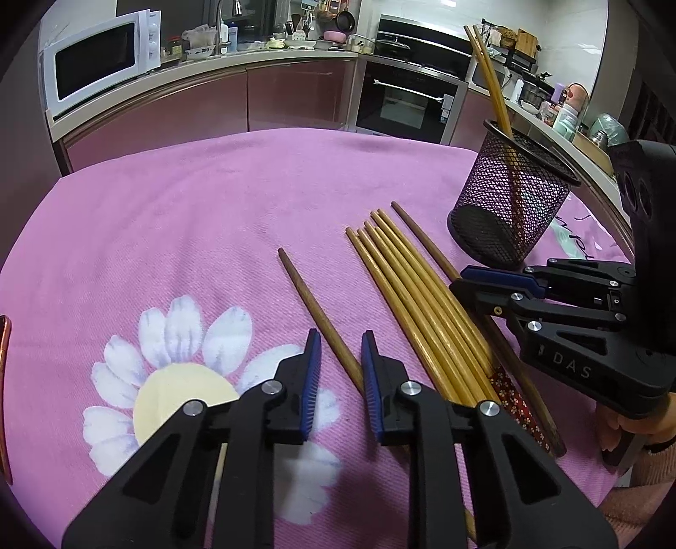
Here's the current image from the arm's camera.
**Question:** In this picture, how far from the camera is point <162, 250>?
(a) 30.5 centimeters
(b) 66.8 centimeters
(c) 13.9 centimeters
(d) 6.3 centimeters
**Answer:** (c) 13.9 centimeters

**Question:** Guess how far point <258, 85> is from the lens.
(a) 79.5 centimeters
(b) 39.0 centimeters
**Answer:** (a) 79.5 centimeters

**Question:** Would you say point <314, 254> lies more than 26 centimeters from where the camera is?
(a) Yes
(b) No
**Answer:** (b) No

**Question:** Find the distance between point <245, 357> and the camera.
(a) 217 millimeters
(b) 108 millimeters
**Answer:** (b) 108 millimeters

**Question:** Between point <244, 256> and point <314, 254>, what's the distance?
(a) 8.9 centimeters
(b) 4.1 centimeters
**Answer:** (b) 4.1 centimeters

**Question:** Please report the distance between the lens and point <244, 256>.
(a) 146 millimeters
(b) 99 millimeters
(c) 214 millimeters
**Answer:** (a) 146 millimeters

